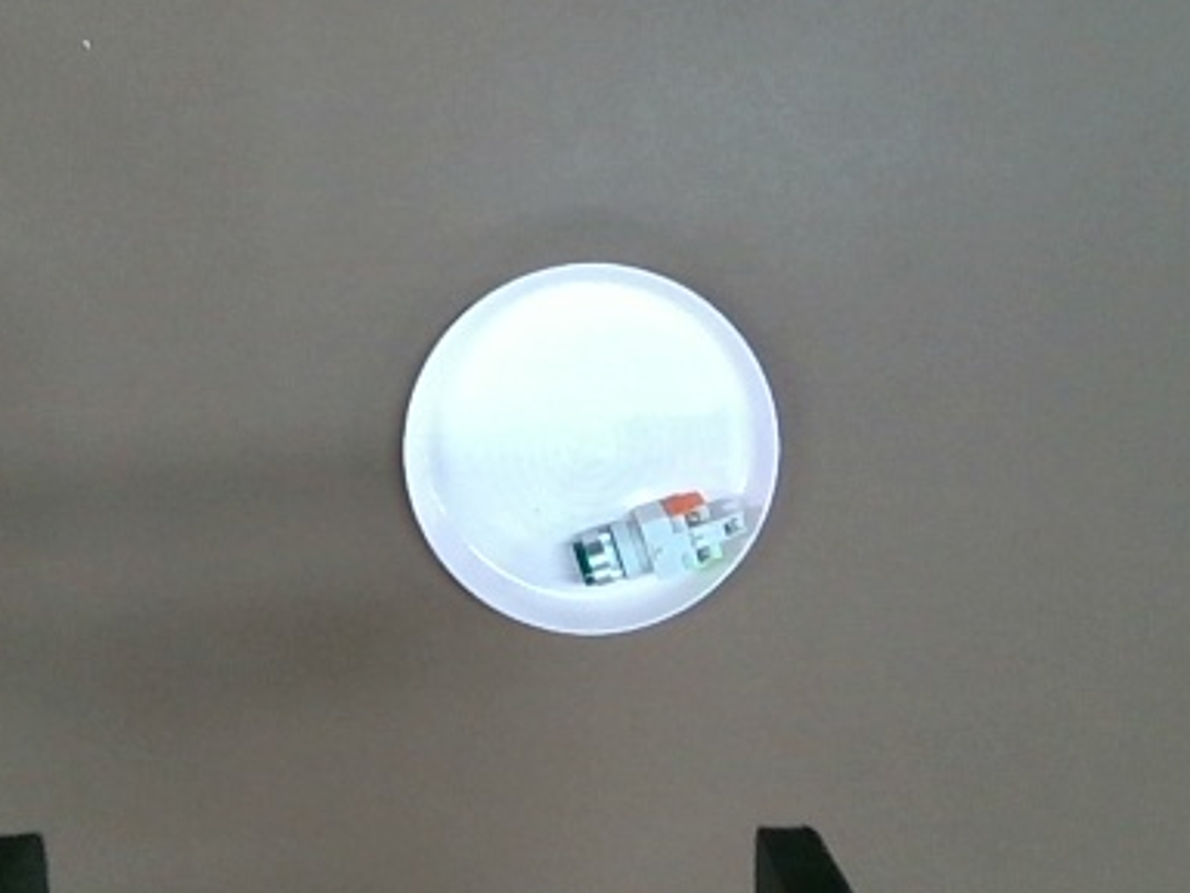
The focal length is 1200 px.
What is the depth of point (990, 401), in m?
0.600
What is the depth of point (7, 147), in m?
0.599
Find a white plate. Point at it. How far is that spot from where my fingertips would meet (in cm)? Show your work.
Where the fingertips would meet: pixel (402, 854), depth ~ 16.4 cm
White plate: pixel (593, 389), depth ~ 60.3 cm
Forward = object depth - fingertip depth = 60.3 - 16.4 = 43.9 cm
Right of the fingertips ~ 6.7 cm
Down from the fingertips ~ -7.4 cm
Straight-line distance = sqrt(forward**2 + right**2 + down**2) = sqrt(43.9**2 + 6.7**2 + (-7.4)**2) = 45.0 cm
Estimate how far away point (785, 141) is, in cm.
58.9
